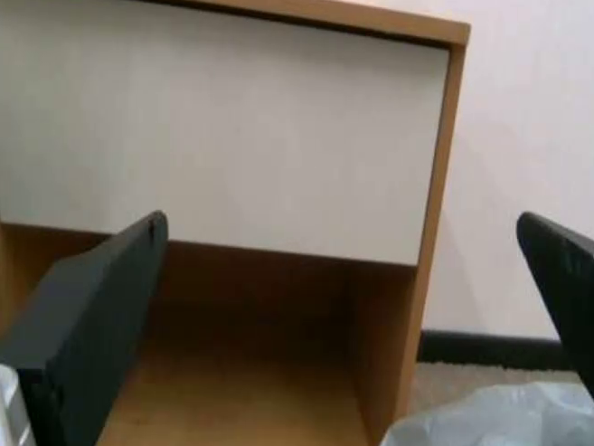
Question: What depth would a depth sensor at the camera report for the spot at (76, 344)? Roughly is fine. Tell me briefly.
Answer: Around 8 centimeters.

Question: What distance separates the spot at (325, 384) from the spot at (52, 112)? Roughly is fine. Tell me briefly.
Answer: The distance is about 43 centimeters.

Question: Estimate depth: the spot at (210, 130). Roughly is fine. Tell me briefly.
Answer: Looks like 35 centimeters.

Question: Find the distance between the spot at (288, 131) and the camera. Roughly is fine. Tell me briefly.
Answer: Close to 36 centimeters.

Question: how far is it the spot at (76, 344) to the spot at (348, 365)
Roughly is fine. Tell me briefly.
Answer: I'd say 60 centimeters.

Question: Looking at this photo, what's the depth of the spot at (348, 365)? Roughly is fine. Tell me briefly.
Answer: Approximately 65 centimeters.

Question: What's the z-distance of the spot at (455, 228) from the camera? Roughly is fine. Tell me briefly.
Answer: 72 centimeters from the camera.

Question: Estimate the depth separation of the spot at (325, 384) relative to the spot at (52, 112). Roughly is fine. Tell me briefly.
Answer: Around 28 centimeters, I think.

